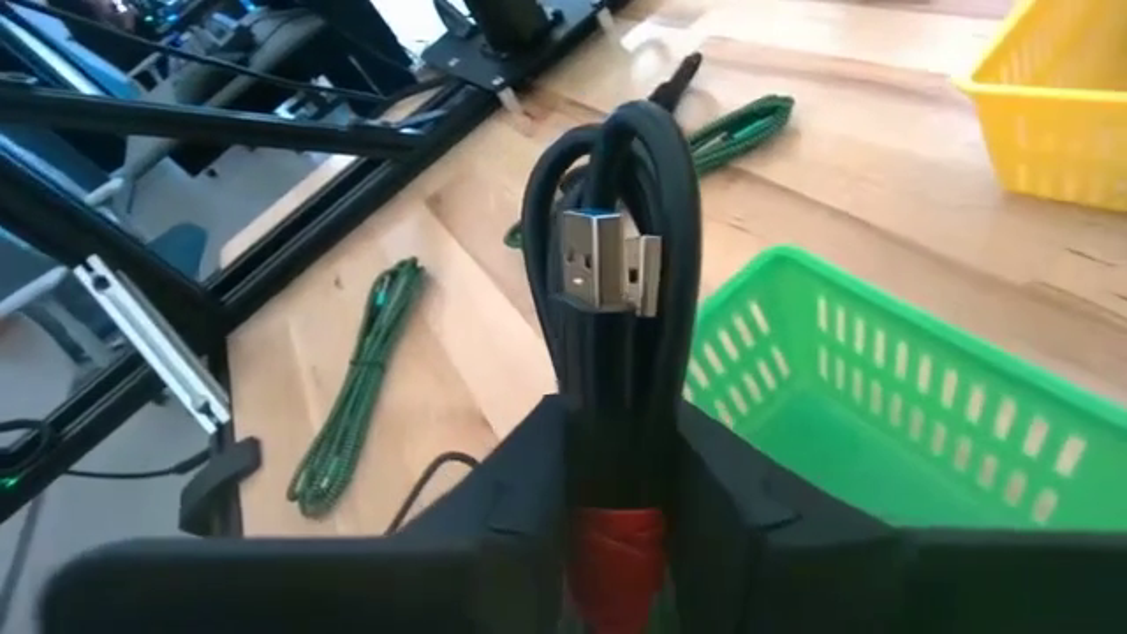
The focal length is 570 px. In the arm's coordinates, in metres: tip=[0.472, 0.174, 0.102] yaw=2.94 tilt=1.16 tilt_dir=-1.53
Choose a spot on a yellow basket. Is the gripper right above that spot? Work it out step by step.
Yellow basket: pixel (1039, 46)
Where the gripper would land: (615, 417)
Error right in the picture ≈ 0.143 m
Error up in the picture ≈ 0.148 m
Picture right, in the arm's axes = (cos(yaw), sin(yaw)) = (cos(2.94), sin(2.94)) = (-0.980, 0.200)
Picture up, in the arm's axes = (-sin(yaw), cos(yaw)) = (-0.200, -0.980)
Move = error right × picture right + error up × picture up = 0.143 × (-0.980, 0.200) + 0.148 × (-0.200, -0.980) = (-0.170, -0.116) m
Target = tip + move = (0.472, 0.174) + (-0.170, -0.116) = (0.302, 0.058) m
Distance to move = √((-0.170)² + (-0.116)²) = 0.206 m
Lined up (within 0.02 m)? 0.206 ≥ 0.02, so no
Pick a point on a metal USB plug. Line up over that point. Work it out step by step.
Metal USB plug: pixel (611, 263)
Where the gripper would land: (615, 417)
Error right in the picture ≈ 0.015 m
Error up in the picture ≈ 0.001 m
Picture right, in the arm's axes = (cos(yaw), sin(yaw)) = (cos(2.94), sin(2.94)) = (-0.980, 0.200)
Picture up, in the arm's axes = (-sin(yaw), cos(yaw)) = (-0.200, -0.980)
Move = error right × picture right + error up × picture up = 0.015 × (-0.980, 0.200) + 0.001 × (-0.200, -0.980) = (-0.015, 0.002) m
Target = tip + move = (0.472, 0.174) + (-0.015, 0.002) = (0.457, 0.176) m
Distance to move = √((-0.015)² + 0.002²) = 0.015 m
Lined up before moving (within 0.02 m)? 0.015 < 0.02, so yes
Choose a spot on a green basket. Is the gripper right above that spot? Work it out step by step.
Green basket: pixel (934, 430)
Where the gripper would land: (615, 417)
Error right in the picture ≈ 0.061 m
Error up in the picture ≈ 0.029 m (measured in the arm's xy plane; from this camera angle, the point appears below the landing spot)
Picture right, in the arm's axes = (cos(yaw), sin(yaw)) = (cos(2.94), sin(2.94)) = (-0.980, 0.200)
Picture up, in the arm's axes = (-sin(yaw), cos(yaw)) = (-0.200, -0.980)
Move = error right × picture right + error up × picture up = 0.061 × (-0.980, 0.200) + 0.029 × (-0.200, -0.980) = (-0.066, -0.016) m
Target = tip + move = (0.472, 0.174) + (-0.066, -0.016) = (0.406, 0.158) m
Distance to move = √((-0.066)² + (-0.016)²) = 0.068 m
Lined up (within 0.02 m)? 0.068 ≥ 0.02, so no
